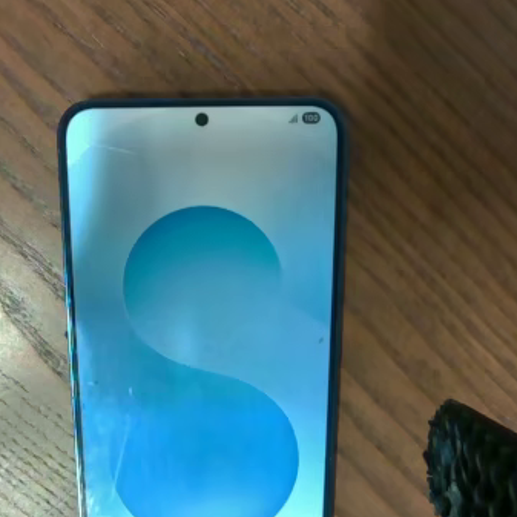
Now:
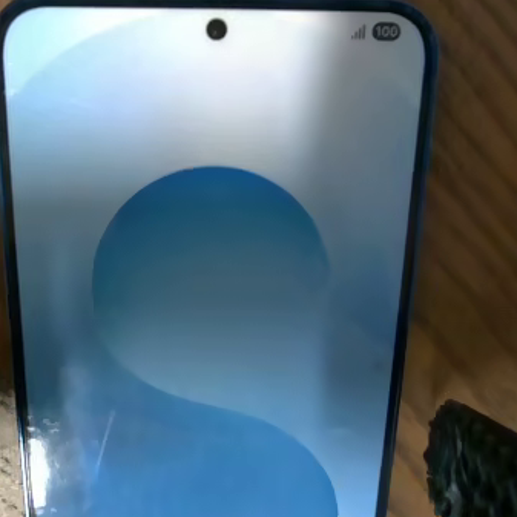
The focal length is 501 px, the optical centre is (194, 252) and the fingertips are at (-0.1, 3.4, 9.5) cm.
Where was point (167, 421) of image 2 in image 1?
[173, 381]
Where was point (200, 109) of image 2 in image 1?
[193, 169]
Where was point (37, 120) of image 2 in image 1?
[88, 179]
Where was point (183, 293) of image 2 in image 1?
[184, 290]
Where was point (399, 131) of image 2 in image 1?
[323, 180]
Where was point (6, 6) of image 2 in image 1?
[69, 108]
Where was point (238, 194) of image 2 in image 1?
[219, 223]
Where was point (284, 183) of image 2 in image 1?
[249, 215]
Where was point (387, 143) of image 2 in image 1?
[315, 188]
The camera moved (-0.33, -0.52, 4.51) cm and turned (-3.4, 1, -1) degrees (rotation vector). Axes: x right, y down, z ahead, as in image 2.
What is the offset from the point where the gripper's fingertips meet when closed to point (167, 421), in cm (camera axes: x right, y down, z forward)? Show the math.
Same point in image 1: (173, 381)
Lens distortion: small
Corrected for the turn = (173, 381) rotated by (3.4, -1, 1) degrees = (163, 349)
Shift in y = 349 - 421 = -72 px
Pixels from centre = 349 - 252 = 97 px
Depth = (focal length * move down - pixels from centre * move ahead) / shift = (501 * (-0.52) - 97 * 4.51) / (-72) = (-260.52 - 437.47) / (-72) = -697.99 / (-72) = 9.7 cm
Right of the camera = (x - centre x) * depth / focal length = (167 - 194) * 9.7 / 501 = -0.5 cm
Down from the camera = (y - centre y) * depth / focal length = (421 - 252) * 9.7 / 501 = 3.3 cm
Offset = (right, down, depth) - fingertips = (-0.5, 3.3, 9.7) - (-0.1, 3.4, 9.5) = (-0.4, -0.1, 0.2) cm
Would the fingertips close on that exact spot? yes
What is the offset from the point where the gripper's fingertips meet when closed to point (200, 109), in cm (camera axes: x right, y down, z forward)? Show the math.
Same point in image 1: (193, 169)
Lens distortion: small
Corrected for the turn = (193, 169) rotated by (3.4, -1, 1) degrees = (186, 138)
Shift in y = 138 - 109 = 29 px
Pixels from centre = 138 - 252 = -114 px
Depth = (focal length * move down - pixels from centre * move ahead) / shift = (501 * (-0.52) - (-114) * 4.51) / 29 = (-260.52 - (-514.14)) / 29 = 253.62 / 29 = 8.7 cm
Right of the camera = (x - centre x) * depth / focal length = (200 - 194) * 8.7 / 501 = 0.1 cm
Down from the camera = (y - centre y) * depth / focal length = (109 - 252) * 8.7 / 501 = -2.5 cm
Offset = (right, down, depth) - fingertips = (0.1, -2.5, 8.7) - (-0.1, 3.4, 9.5) = (0.2, -5.9, -0.8) cm
Would the fingertips close on that exact spot? no
